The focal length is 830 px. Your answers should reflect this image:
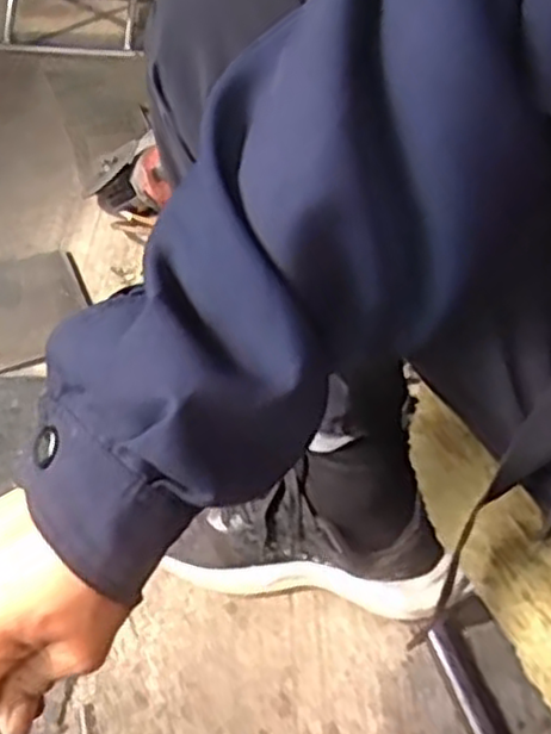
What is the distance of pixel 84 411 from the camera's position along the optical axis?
0.393 m

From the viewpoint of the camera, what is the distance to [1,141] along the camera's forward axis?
3.519 ft

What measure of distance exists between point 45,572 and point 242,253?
16.8cm

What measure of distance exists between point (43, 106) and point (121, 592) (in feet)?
2.903

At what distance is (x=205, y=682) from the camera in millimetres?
666

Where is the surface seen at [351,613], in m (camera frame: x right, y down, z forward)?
(0.055, 0.184, 0.704)

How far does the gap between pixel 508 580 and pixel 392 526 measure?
0.177 meters

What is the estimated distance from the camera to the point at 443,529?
1.673 ft

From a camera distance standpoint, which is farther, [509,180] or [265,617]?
[265,617]

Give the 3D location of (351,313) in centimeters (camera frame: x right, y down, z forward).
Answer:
(3.4, -2.6, 39.3)

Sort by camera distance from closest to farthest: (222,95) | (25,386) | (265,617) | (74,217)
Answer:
(222,95) < (265,617) < (25,386) < (74,217)

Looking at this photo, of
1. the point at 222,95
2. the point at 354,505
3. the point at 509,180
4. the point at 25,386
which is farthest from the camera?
the point at 25,386

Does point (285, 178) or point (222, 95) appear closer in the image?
point (285, 178)

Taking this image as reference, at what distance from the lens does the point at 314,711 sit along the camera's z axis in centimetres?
66.1

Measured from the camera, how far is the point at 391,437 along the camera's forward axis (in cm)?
62.1

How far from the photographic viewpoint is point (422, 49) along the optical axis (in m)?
0.296

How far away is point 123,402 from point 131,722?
36.3 centimetres

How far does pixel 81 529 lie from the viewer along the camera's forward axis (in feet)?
1.273

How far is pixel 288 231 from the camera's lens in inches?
13.76

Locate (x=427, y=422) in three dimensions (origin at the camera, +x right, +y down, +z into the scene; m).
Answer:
(0.091, 0.030, 0.535)

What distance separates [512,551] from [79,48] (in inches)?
39.78

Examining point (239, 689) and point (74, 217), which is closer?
point (239, 689)

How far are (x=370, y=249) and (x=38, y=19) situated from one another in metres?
1.136
